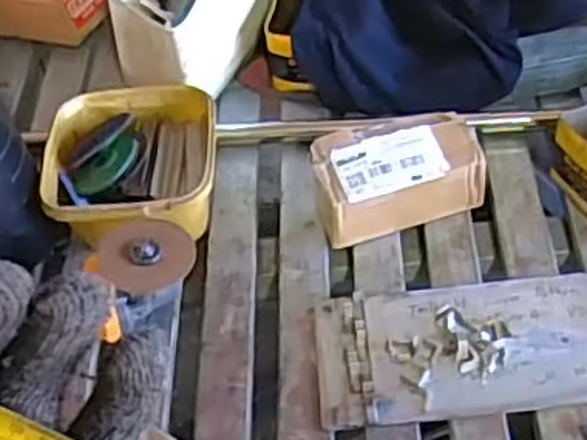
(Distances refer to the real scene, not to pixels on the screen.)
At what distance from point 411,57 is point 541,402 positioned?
0.404m

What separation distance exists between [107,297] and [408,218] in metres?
0.639

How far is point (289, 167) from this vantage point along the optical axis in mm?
975

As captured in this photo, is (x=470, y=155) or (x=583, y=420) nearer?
(x=583, y=420)

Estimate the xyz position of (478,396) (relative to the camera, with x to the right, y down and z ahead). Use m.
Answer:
(0.165, 0.157, 0.768)

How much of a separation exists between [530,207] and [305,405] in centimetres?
31.6

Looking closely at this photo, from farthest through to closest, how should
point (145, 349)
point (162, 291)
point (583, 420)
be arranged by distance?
point (162, 291) > point (583, 420) > point (145, 349)

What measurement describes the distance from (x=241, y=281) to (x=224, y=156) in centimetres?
17.6

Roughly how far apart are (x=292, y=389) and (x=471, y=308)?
187mm

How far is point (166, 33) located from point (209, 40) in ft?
0.196

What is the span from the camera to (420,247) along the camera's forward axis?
0.898 metres

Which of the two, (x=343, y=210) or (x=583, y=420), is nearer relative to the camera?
(x=583, y=420)

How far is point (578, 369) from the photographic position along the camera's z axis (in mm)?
770

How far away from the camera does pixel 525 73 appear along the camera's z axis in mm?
961

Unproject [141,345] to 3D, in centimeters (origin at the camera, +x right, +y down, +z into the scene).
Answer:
(-4.9, 4.0, 28.1)

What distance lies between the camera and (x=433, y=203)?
879 millimetres

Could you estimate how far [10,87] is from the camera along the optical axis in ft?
3.617

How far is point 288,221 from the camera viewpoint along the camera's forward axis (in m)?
0.927

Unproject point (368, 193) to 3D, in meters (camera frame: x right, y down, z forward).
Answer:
(0.073, -0.026, 0.844)

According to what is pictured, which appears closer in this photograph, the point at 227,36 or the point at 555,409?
the point at 555,409

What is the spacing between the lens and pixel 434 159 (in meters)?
0.858

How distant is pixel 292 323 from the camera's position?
839 mm

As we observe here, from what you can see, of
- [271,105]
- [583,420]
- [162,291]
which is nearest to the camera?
[583,420]
